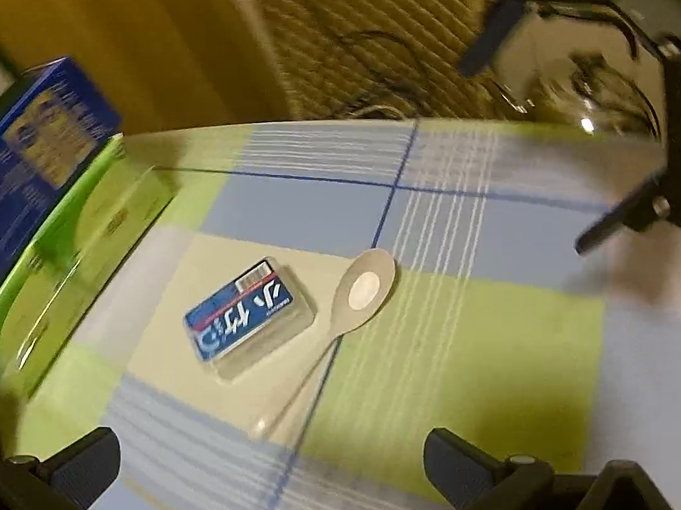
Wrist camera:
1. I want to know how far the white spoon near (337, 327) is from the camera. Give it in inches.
roughly 12.6 inches
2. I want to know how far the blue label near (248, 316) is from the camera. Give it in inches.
roughly 12.5 inches
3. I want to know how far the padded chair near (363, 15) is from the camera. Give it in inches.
roughly 26.5 inches
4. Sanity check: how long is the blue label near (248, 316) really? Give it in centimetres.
roughly 7.5 centimetres
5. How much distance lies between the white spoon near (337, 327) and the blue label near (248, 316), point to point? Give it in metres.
roughly 0.062 metres
